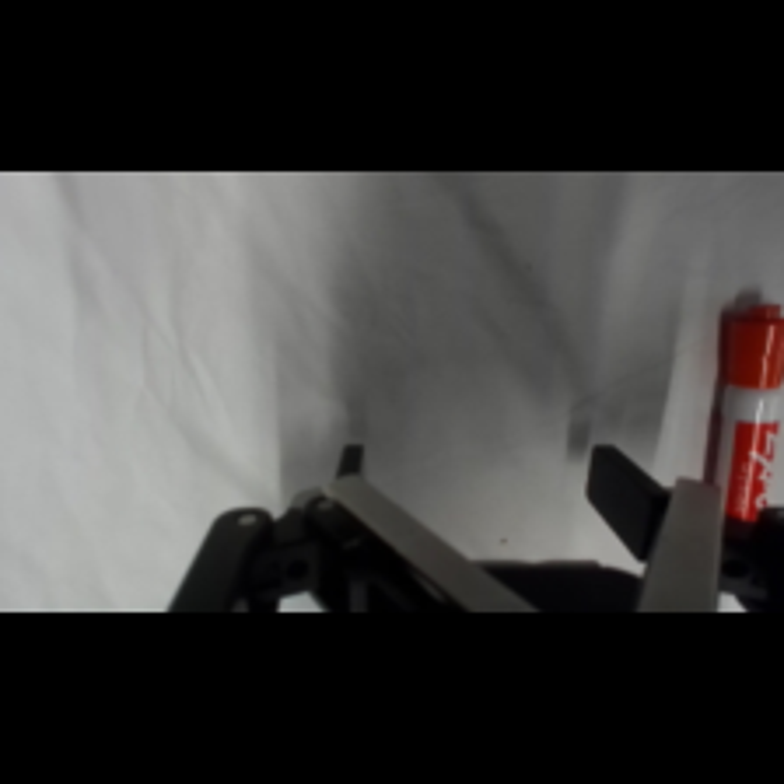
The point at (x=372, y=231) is 0 cm above the work surface.
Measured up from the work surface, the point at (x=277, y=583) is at 8 cm.
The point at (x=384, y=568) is 9 cm above the work surface.
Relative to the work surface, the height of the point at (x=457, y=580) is 10 cm.
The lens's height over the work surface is 17 cm.
